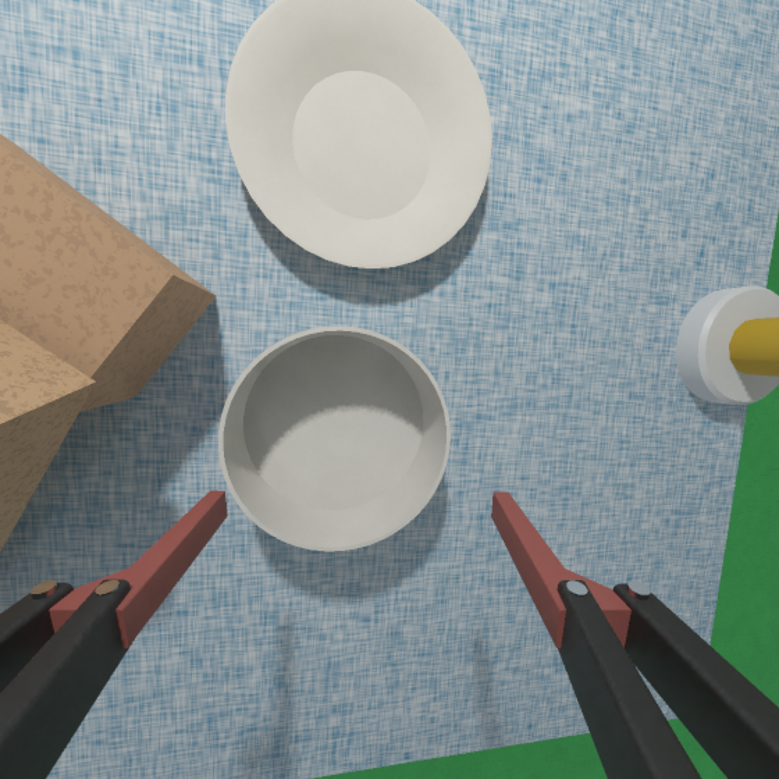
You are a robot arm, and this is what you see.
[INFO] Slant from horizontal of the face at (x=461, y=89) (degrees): 30 degrees
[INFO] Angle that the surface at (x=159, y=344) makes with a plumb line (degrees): 0 degrees
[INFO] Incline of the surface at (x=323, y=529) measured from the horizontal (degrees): 89 degrees
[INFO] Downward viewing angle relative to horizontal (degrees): 78 degrees
